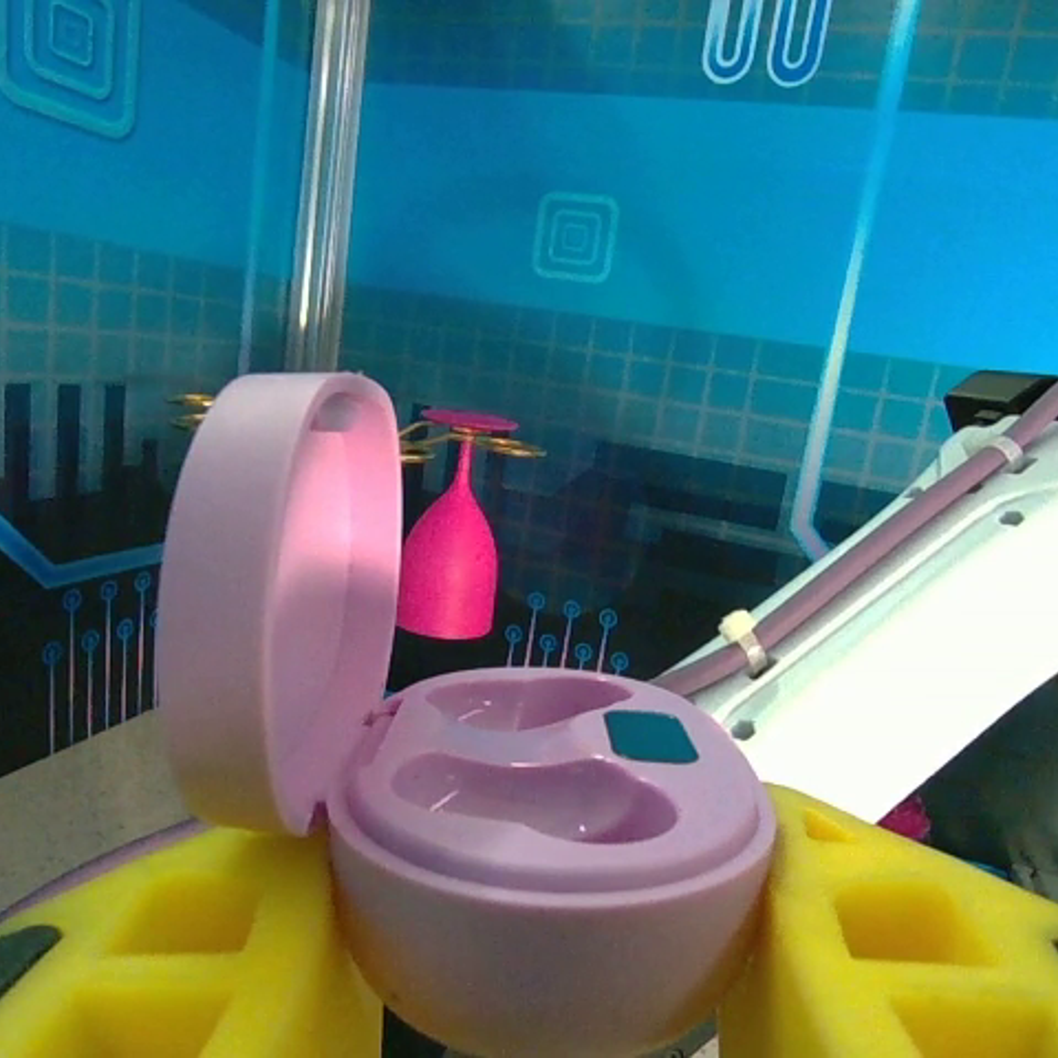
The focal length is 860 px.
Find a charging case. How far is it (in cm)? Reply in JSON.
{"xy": [490, 915], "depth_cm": 5.9}
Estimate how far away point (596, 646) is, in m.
0.830
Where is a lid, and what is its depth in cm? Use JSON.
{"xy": [314, 600], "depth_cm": 8.6}
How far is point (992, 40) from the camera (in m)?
0.649
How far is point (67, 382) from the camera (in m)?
0.634
